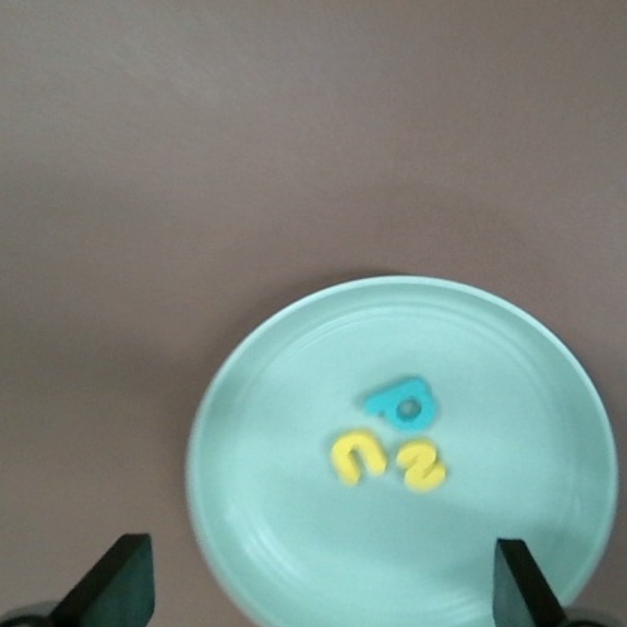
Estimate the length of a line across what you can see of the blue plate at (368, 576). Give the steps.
Actual size ≈ 20.2 cm
Edge pixels: (234, 599), (566, 349)
Apparent size = sqrt((566 - 234)^2 + (599 - 349)^2) = 416 px
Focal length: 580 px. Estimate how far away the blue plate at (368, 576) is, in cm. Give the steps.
Depth = focal length * actual size / apparent size = 580 * 20.2 / 416 = 28.2 cm
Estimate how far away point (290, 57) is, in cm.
26.0
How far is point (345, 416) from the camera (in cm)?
28.5
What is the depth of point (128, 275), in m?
0.28
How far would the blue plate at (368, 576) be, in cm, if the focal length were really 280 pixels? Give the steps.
Depth = focal length * actual size / apparent size = 280 * 20.2 / 416 = 13.6 cm
